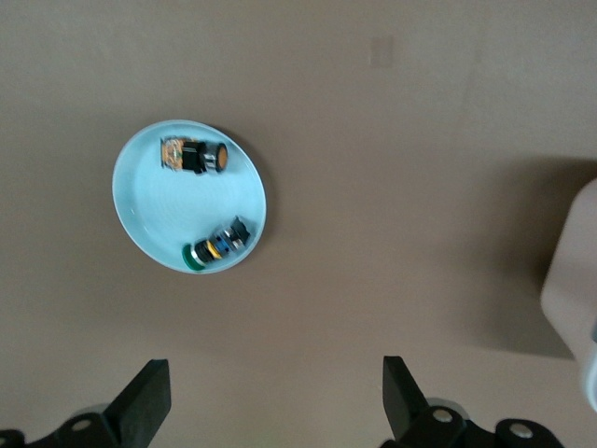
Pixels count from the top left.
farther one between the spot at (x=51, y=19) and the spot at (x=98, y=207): the spot at (x=98, y=207)
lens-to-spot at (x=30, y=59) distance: 400 millimeters
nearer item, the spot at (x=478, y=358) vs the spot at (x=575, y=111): the spot at (x=575, y=111)
